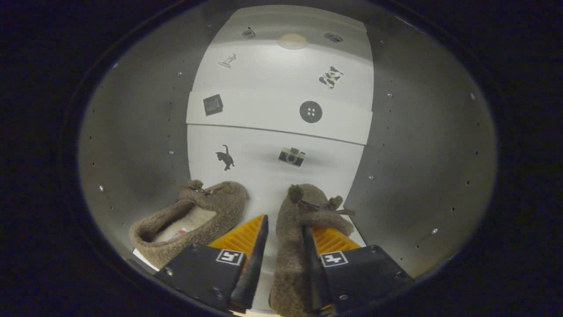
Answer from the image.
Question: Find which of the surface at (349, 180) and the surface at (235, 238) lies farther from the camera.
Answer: the surface at (349, 180)

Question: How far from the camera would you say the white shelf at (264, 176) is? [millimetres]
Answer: 266 mm

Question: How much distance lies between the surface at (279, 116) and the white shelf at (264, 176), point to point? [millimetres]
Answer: 127 mm

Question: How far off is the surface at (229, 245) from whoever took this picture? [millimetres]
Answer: 87 mm

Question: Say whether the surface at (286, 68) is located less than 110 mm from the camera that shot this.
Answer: no

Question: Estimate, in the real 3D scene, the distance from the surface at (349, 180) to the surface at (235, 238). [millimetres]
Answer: 243 mm

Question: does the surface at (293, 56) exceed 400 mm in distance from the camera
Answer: no

